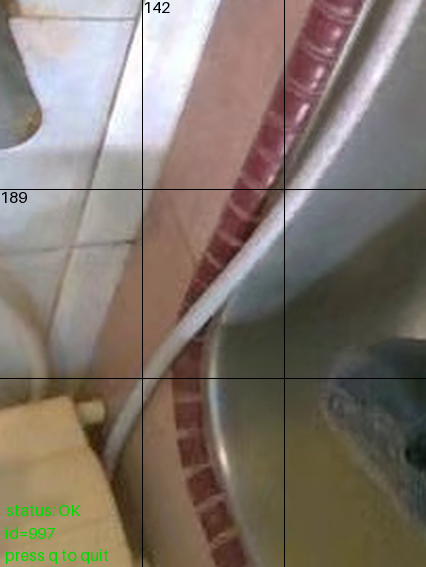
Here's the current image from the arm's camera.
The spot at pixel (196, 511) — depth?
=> 468 mm
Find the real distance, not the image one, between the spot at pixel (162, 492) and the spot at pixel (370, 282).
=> 169 mm
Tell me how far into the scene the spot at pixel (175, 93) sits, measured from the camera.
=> 411 mm
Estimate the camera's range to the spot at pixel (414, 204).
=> 408 mm
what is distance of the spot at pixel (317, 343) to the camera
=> 461 mm
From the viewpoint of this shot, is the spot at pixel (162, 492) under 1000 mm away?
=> Yes
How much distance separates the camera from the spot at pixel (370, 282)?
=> 446 mm
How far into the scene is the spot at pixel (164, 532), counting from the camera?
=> 505 mm
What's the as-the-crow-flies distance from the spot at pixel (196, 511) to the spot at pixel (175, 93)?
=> 217 mm
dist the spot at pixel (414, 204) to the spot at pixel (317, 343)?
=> 97 mm
